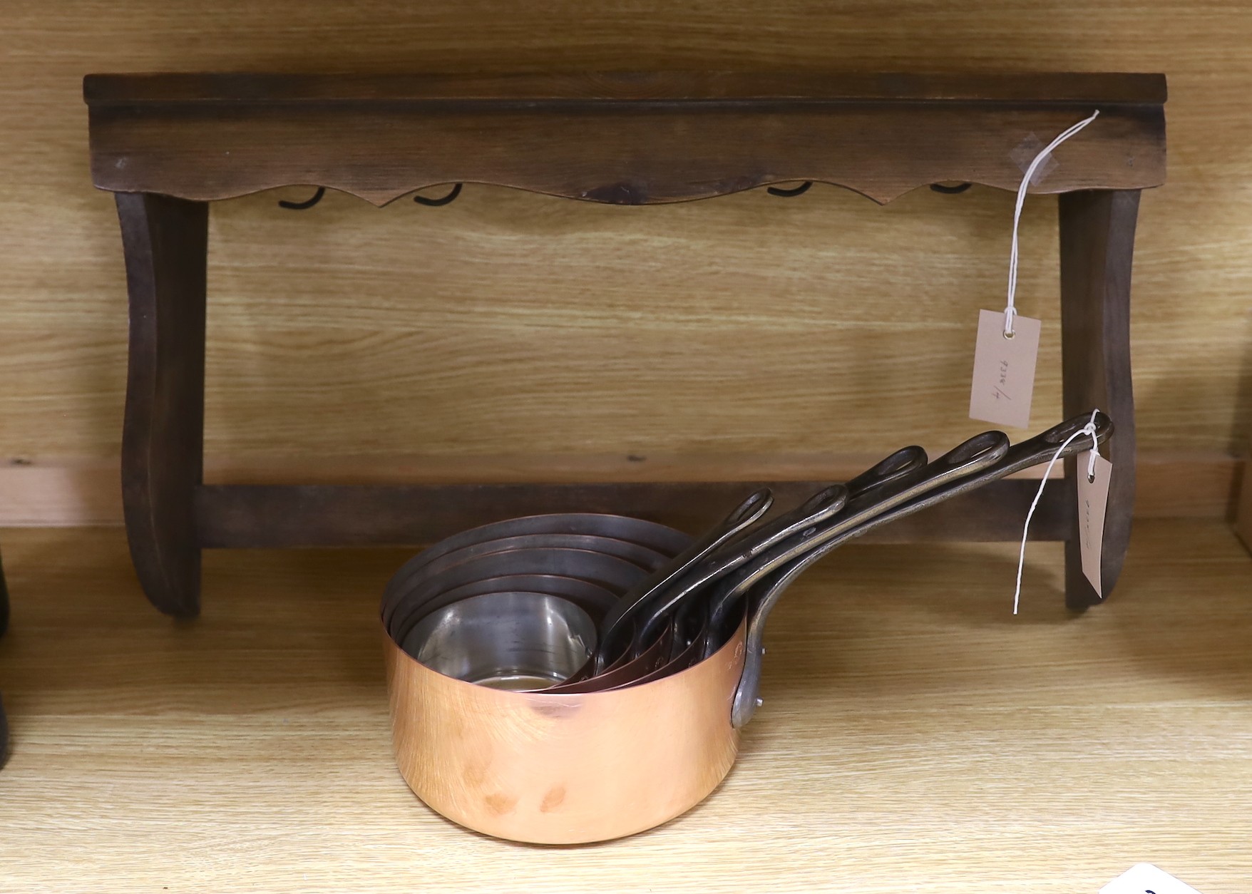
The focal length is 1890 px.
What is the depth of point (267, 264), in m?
1.159
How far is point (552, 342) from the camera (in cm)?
119.1
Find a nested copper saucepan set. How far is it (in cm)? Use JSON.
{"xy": [622, 644], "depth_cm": 99.2}
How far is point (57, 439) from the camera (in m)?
1.221
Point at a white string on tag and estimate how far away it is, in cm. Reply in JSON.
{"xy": [1017, 217], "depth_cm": 102.4}
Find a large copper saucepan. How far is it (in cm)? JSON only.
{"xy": [610, 728], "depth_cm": 88.9}
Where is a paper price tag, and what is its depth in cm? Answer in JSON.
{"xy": [1092, 515], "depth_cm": 101.0}
